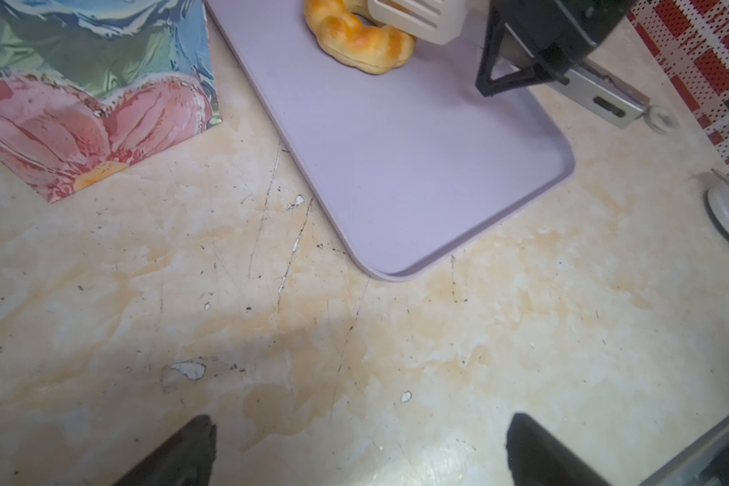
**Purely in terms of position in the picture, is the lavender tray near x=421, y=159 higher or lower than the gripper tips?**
higher

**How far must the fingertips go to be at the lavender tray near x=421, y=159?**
0.214 m

